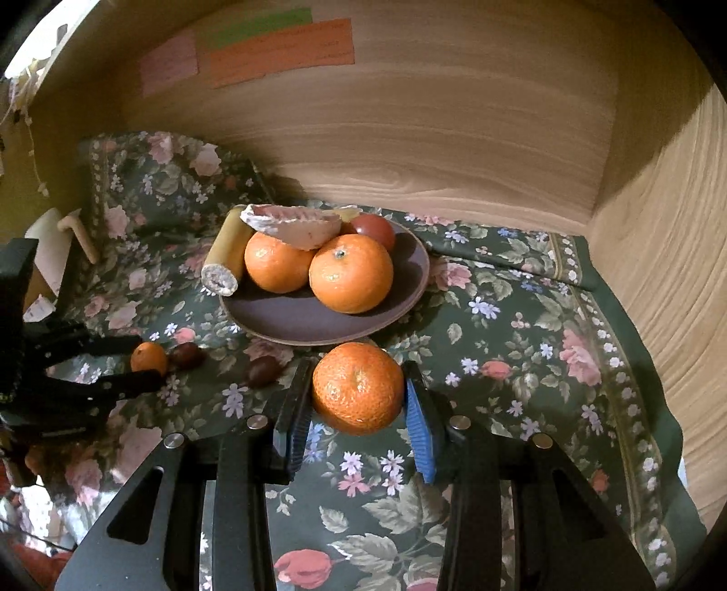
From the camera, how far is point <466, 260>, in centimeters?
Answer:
28.1 cm
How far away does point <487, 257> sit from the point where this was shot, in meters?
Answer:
0.274 m
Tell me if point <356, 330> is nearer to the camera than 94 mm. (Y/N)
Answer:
N
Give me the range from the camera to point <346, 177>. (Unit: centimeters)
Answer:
34.2 cm
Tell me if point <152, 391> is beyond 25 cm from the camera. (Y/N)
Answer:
N
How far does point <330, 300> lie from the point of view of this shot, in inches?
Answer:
8.0 in
